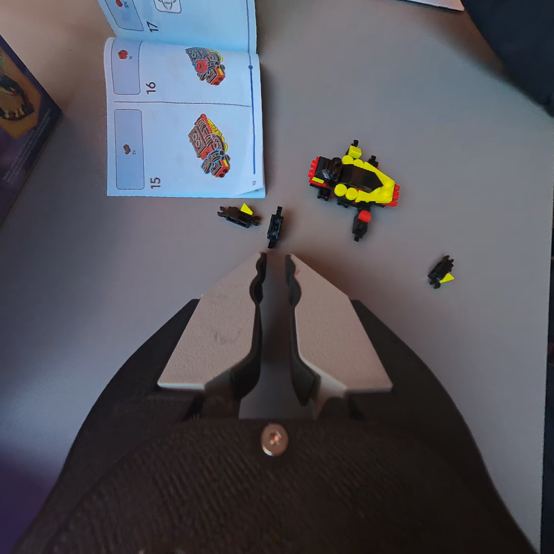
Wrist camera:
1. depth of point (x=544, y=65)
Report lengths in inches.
Roughly 7.9 inches
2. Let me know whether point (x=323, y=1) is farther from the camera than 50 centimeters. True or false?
False
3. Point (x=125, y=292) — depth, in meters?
Roughly 0.140 meters
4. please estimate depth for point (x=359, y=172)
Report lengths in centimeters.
Roughly 15.7 centimeters
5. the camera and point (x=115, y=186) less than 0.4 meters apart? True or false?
True
